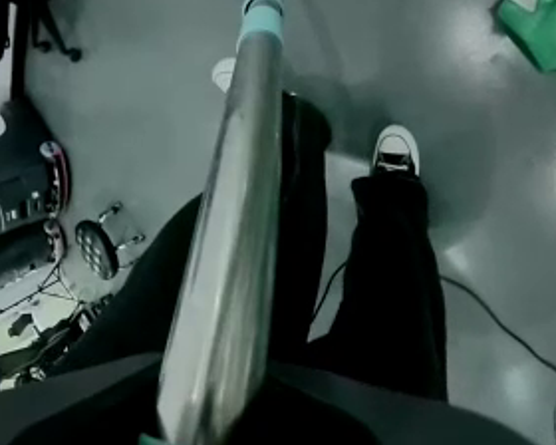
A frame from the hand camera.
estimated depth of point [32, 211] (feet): 5.0
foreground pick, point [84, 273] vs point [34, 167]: point [34, 167]
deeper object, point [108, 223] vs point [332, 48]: point [108, 223]
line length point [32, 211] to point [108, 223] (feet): 2.0
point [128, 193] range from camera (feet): 4.3
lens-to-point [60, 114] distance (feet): 4.5
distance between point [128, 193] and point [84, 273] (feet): 4.1
